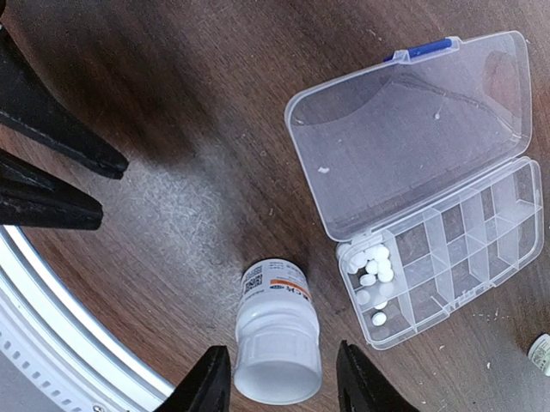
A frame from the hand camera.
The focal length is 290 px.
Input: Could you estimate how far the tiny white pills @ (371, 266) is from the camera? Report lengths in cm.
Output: roughly 13.8 centimeters
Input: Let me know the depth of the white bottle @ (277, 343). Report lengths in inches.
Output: roughly 3.3 inches
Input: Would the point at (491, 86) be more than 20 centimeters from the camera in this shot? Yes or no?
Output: no
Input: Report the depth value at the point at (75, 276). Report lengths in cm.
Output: roughly 13.4 centimeters
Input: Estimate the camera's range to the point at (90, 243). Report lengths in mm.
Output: roughly 130 millimeters
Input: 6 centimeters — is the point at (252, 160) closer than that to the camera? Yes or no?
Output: no
